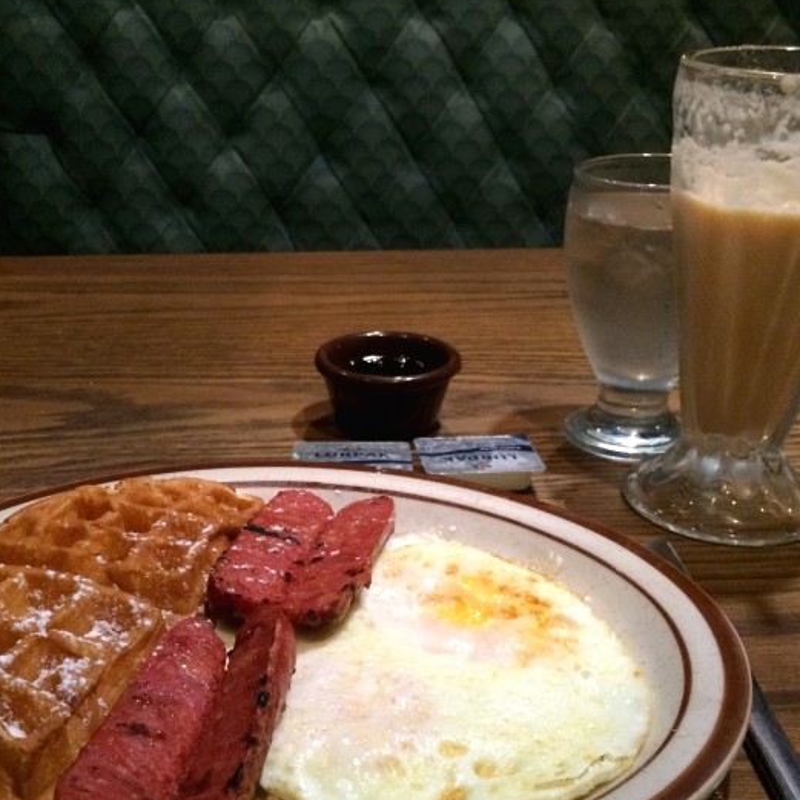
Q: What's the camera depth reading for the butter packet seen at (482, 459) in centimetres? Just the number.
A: 66.2
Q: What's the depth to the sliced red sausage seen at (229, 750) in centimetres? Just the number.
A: 45.7
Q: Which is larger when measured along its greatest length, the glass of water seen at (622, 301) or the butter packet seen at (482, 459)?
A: glass of water
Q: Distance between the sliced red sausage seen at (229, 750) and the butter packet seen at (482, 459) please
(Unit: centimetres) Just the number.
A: 23.8
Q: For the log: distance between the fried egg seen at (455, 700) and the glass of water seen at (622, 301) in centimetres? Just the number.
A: 25.7
